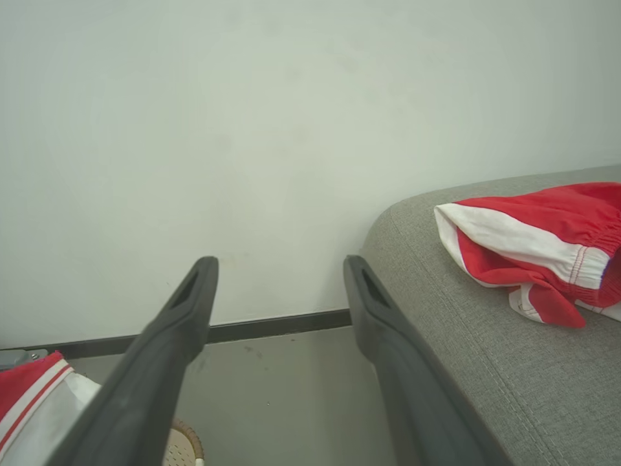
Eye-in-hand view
In this picture, how far from the camera is the spot at pixel (479, 193), in cm?
Approximately 44.7 centimetres
Tell me which of the spot at pixel (501, 349) and the spot at pixel (81, 191) is more distant from the lens.
The spot at pixel (81, 191)
Quick one: the spot at pixel (483, 247) or the spot at pixel (218, 411), which is farther out from the camera?
The spot at pixel (218, 411)
